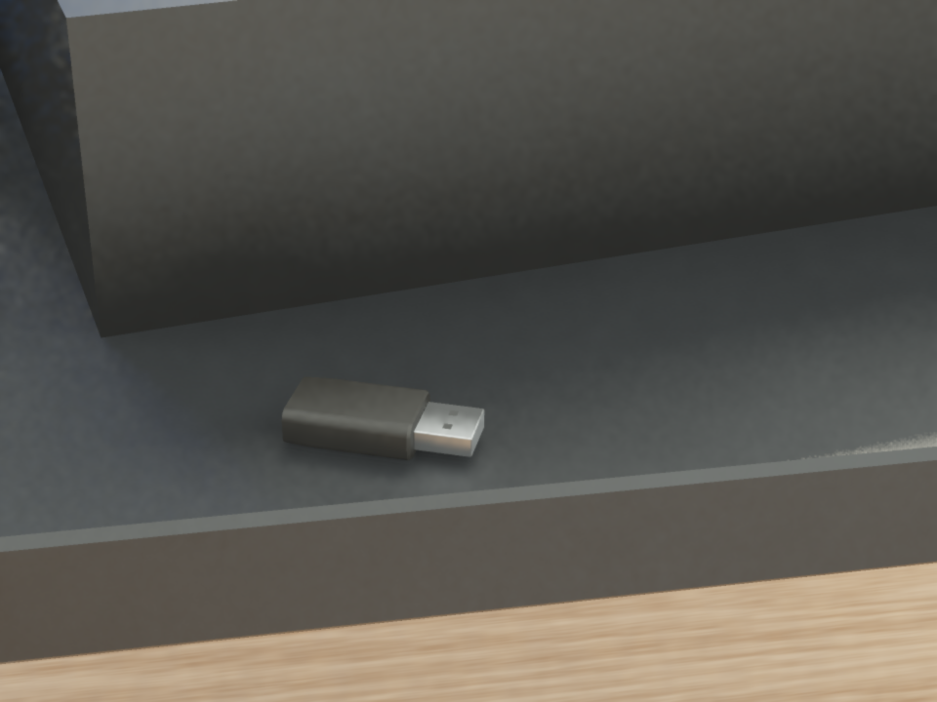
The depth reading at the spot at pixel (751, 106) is 16.8 inches.
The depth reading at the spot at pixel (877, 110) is 17.4 inches.
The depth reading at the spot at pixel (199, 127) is 15.0 inches.
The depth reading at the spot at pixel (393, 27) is 15.2 inches.
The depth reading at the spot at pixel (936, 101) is 17.6 inches.
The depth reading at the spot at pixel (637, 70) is 16.2 inches.
